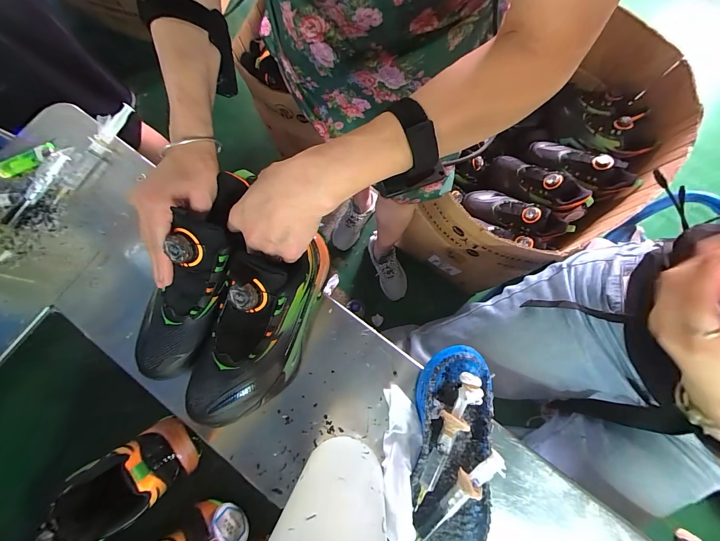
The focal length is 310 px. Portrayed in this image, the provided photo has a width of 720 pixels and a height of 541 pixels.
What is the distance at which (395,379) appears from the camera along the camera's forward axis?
1.307 ft

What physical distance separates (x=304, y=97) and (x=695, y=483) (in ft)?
2.807

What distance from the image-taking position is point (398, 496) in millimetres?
336

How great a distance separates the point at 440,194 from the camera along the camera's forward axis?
2.097 feet

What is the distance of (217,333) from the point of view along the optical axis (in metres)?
0.333

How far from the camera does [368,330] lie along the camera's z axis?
0.410m

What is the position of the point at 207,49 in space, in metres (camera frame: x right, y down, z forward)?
(-0.159, -0.231, 0.324)

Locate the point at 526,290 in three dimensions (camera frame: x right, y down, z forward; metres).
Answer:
(0.316, 0.038, 0.587)

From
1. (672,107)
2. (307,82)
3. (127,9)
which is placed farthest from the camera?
(127,9)

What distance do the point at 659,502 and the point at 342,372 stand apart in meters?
0.475

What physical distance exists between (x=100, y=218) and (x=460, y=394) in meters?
0.543

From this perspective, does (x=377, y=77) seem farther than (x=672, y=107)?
No

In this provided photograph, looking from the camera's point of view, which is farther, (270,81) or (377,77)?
(270,81)

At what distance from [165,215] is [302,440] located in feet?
0.986

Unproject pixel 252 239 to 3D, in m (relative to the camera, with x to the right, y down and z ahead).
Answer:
(-0.103, -0.029, 0.298)

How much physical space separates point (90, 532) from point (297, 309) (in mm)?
294

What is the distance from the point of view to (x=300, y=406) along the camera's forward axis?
1.291 feet

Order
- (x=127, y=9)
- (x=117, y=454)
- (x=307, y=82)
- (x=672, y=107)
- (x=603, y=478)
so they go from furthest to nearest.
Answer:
1. (x=127, y=9)
2. (x=672, y=107)
3. (x=307, y=82)
4. (x=603, y=478)
5. (x=117, y=454)

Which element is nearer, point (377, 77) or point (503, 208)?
point (377, 77)

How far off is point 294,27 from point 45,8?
47.9cm

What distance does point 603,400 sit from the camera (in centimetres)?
50.3

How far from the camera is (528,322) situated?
56.4 cm

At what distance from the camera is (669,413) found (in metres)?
0.434
